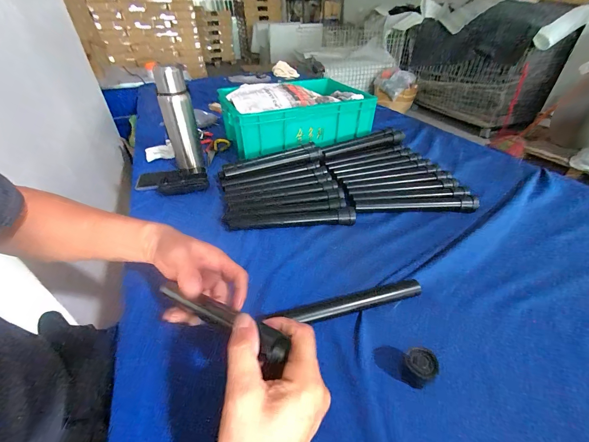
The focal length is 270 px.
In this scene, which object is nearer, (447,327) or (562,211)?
(447,327)

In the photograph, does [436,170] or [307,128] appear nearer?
[436,170]

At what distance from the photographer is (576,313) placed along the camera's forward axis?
1.218ft

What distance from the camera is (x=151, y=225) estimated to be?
0.359 m

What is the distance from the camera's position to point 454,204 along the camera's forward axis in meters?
0.551

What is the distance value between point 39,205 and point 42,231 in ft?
0.106

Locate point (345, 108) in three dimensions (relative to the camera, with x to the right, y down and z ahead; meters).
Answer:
(0.139, -0.302, 0.723)

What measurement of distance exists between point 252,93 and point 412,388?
744 millimetres

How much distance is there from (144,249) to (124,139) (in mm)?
1378

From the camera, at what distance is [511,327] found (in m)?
0.360

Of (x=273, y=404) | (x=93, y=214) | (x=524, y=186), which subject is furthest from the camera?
(x=524, y=186)

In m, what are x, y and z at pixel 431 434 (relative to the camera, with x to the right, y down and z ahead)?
(0.137, 0.214, 0.270)

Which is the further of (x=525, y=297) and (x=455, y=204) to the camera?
(x=455, y=204)

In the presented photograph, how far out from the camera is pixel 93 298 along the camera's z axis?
89.1 cm

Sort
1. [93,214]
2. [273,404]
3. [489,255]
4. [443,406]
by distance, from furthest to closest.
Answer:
[489,255] → [93,214] → [443,406] → [273,404]

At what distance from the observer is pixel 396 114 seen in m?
1.071

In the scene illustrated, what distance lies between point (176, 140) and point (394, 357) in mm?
667

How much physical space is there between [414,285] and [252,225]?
0.300m

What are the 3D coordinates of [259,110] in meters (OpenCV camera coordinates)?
(-0.087, -0.271, 0.657)

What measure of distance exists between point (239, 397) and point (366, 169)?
59.2 centimetres

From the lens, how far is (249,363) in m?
0.201

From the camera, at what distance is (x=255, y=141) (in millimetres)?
698

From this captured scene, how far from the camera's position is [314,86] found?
927mm
